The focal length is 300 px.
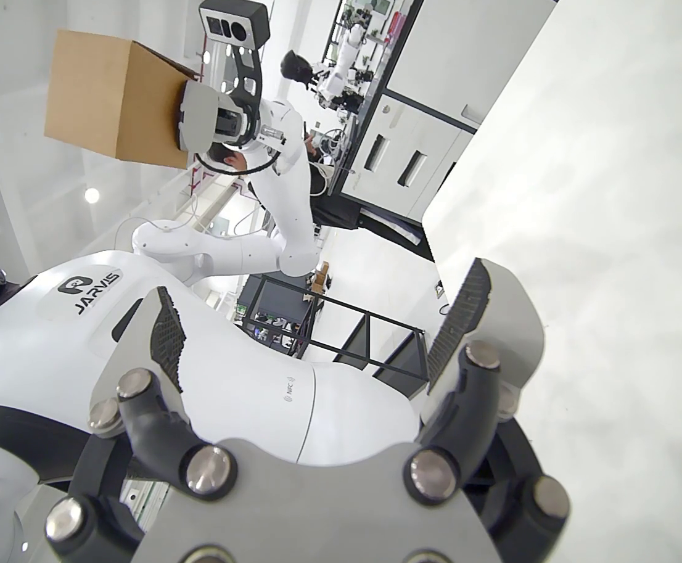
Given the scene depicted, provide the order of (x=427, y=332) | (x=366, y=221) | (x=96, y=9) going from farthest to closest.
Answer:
(x=96, y=9)
(x=427, y=332)
(x=366, y=221)

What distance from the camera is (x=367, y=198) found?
109.7cm

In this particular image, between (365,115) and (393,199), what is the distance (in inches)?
12.26

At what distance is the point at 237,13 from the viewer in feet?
0.838

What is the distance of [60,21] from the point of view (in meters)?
2.883

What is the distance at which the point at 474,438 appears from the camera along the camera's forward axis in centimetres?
6.7

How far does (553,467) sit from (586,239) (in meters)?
0.246

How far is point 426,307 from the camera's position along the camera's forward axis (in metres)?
2.331

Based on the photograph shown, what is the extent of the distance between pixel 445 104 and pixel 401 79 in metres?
0.144

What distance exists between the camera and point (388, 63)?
76.8cm

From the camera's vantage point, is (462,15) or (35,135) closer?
(462,15)

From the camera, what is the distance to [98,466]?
0.209 feet

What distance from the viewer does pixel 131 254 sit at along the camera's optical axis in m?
0.416

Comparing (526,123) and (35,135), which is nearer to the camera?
(526,123)

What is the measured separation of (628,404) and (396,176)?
2.934 ft

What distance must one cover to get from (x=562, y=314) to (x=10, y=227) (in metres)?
5.361

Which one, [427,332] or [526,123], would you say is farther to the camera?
[427,332]

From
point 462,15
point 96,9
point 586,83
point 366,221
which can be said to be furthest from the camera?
point 96,9

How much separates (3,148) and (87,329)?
4736 millimetres

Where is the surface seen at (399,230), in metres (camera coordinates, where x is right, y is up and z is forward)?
(0.290, 0.267, 1.541)

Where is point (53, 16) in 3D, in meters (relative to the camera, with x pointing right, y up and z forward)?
(-3.370, 3.115, 2.793)

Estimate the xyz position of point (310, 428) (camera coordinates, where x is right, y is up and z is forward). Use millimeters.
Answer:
(-45, -199, 406)

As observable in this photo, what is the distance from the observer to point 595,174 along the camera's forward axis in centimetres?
33.9
